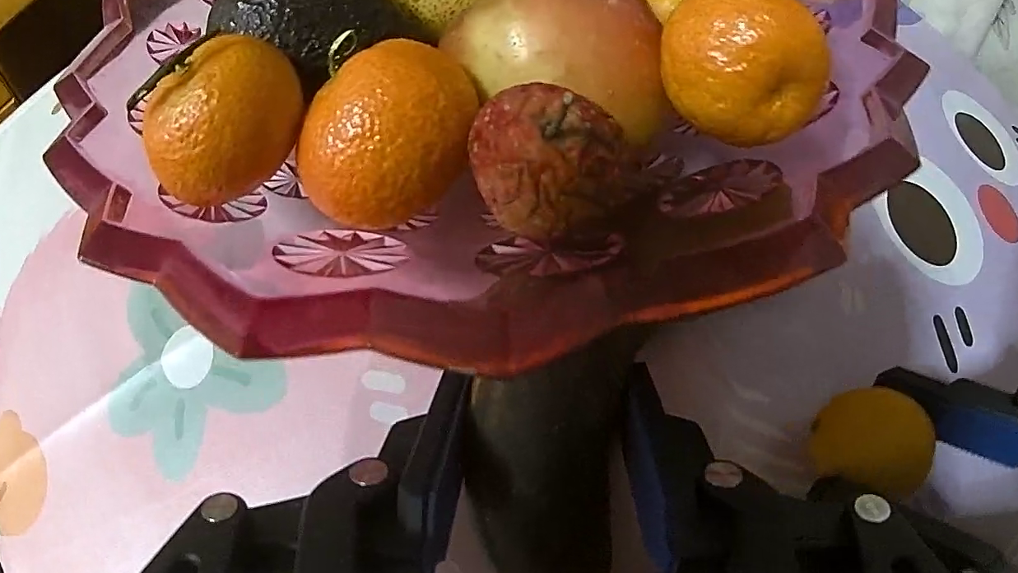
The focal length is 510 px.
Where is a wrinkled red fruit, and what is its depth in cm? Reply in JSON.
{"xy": [550, 163], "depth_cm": 8.7}
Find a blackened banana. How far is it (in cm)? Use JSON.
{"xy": [541, 517], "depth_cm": 9.4}
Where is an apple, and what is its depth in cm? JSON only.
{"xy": [566, 39], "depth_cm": 10.8}
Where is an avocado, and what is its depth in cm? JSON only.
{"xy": [303, 11], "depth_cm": 11.1}
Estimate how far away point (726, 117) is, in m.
0.100
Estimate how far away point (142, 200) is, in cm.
8.4
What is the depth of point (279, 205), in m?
0.115
